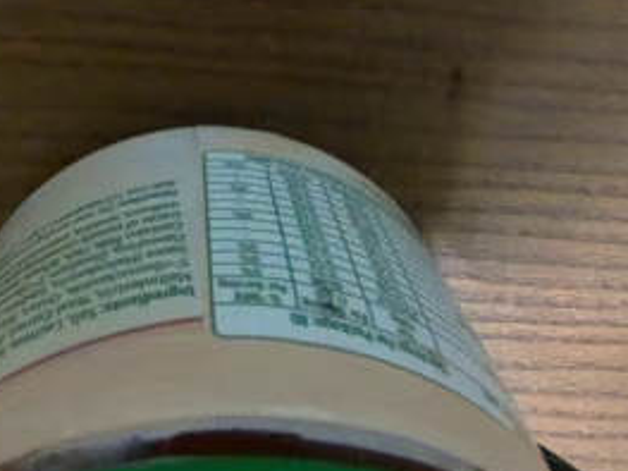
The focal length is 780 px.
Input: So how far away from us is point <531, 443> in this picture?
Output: Around 77 mm.
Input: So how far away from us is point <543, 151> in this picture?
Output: Around 114 mm.
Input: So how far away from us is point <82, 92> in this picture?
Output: Around 97 mm.
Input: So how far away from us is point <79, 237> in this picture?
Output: Around 77 mm.
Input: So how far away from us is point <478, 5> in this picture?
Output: Around 102 mm.
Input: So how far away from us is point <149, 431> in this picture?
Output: Around 55 mm.
